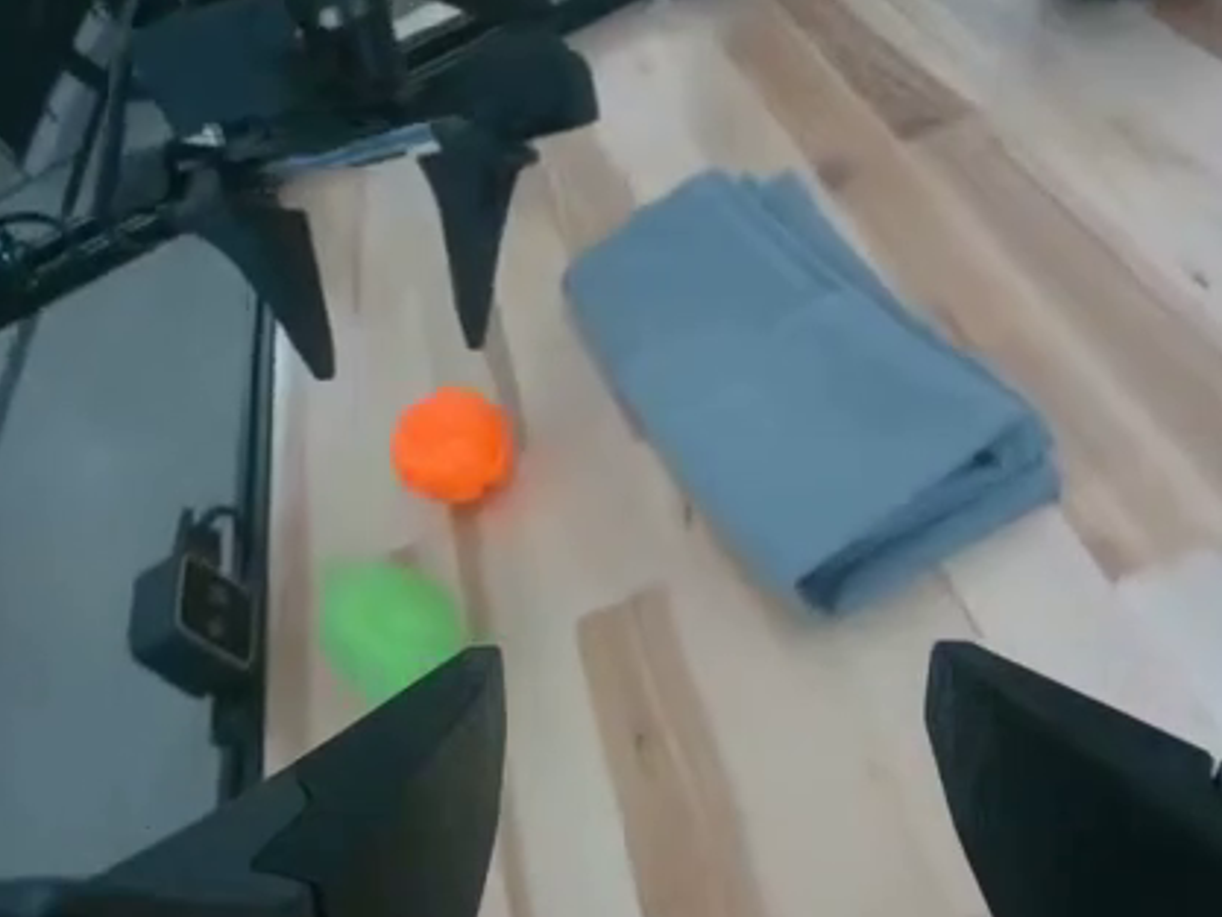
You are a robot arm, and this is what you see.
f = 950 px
- To grasp the grey cloth, what opening width is needed? No need to be exact.
- 114 millimetres.
